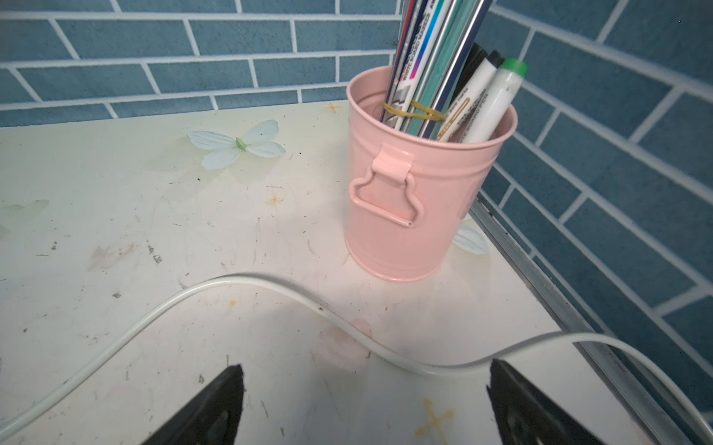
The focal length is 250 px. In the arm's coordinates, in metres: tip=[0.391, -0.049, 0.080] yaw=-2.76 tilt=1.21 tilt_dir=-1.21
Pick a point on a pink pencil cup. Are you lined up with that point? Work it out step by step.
Pink pencil cup: at (417, 180)
Where the gripper would land if lowered vertically: (353, 410)
Offset right in the picture ≈ 0.027 m
Offset up in the picture ≈ 0.079 m
Picture right, in the arm's axes = (cos(yaw), sin(yaw)) = (cos(-2.76), sin(-2.76)) = (-0.928, -0.372)
Picture up, in the arm's axes = (-sin(yaw), cos(yaw)) = (0.372, -0.928)
Move = offset right × picture right + offset up × picture up = 0.027 × (-0.928, -0.372) + 0.079 × (0.372, -0.928) = (0.004, -0.083) m
Goal = tip + move = (0.391, -0.049) + (0.004, -0.083) = (0.395, -0.132) m
Distance to move = √(0.004² + (-0.083)²) = 0.083 m
Lined up (within 0.02 m)? 0.083 ≥ 0.02, so no
